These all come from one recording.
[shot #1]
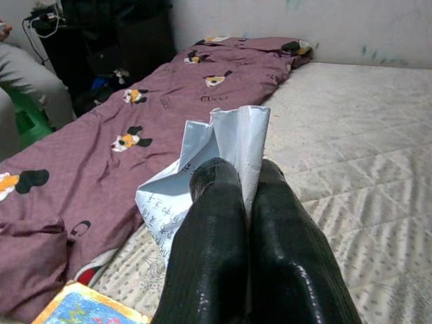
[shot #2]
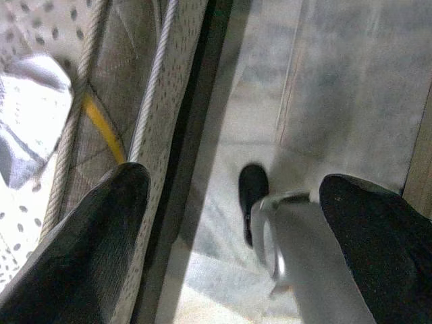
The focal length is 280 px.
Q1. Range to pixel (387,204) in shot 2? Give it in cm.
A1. ~7.1 cm

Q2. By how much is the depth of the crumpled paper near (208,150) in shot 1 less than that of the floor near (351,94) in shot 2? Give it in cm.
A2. 49.7 cm

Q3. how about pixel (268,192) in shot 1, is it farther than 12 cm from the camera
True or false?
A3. false

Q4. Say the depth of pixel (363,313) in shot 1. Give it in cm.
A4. ~41.9 cm

